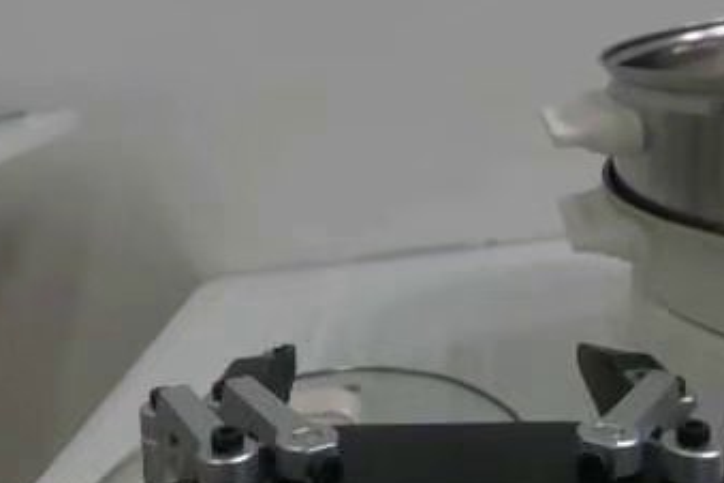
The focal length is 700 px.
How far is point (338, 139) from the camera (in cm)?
72.9
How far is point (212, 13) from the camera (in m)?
0.700
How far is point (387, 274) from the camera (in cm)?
71.6
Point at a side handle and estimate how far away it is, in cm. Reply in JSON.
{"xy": [590, 125], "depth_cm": 36.5}
